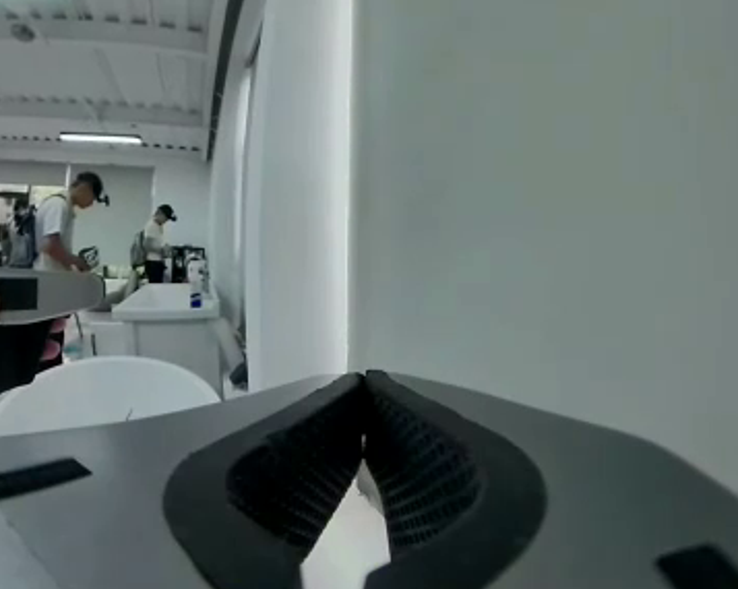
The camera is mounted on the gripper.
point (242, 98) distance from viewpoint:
2214 mm
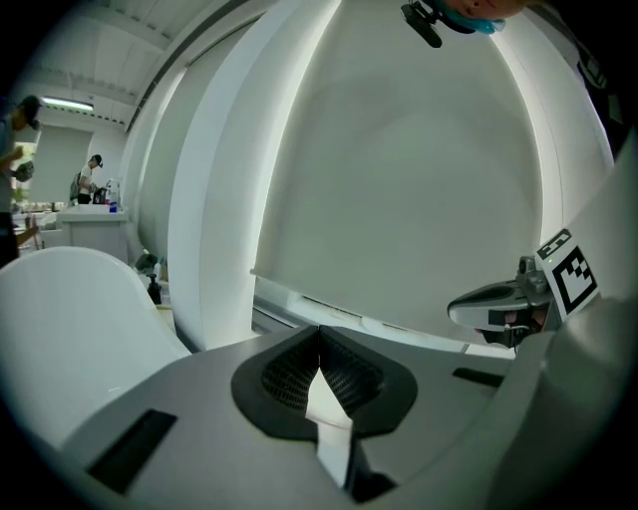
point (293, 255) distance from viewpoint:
412 mm
